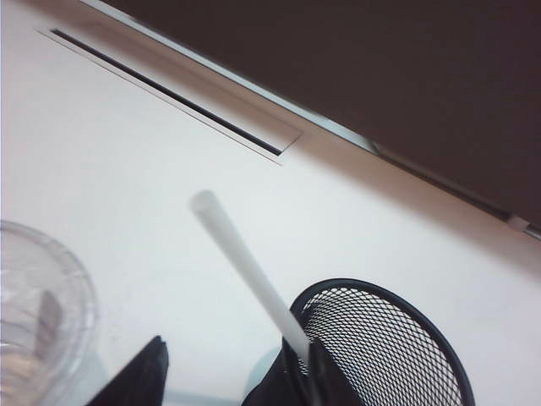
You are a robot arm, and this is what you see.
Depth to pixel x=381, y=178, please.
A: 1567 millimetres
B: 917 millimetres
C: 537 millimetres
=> C
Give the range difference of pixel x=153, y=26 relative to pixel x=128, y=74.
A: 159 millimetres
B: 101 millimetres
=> B
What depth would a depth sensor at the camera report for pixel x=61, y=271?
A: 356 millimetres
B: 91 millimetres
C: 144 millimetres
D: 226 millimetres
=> C
